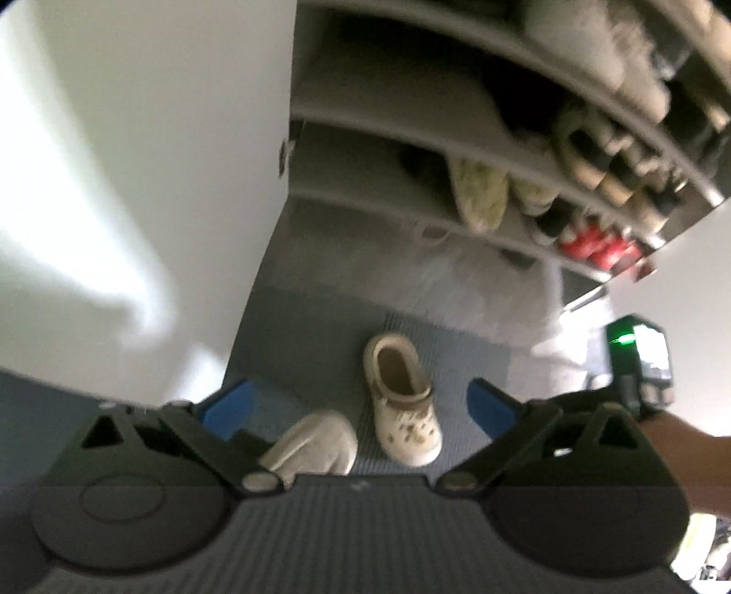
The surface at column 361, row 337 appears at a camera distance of 27.2 inches.
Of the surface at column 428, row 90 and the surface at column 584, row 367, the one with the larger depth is the surface at column 584, row 367.
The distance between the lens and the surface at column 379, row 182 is 23.2 inches.
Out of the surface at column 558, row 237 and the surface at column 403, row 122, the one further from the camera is the surface at column 558, row 237.
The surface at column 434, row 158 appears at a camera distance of 23.9 inches.
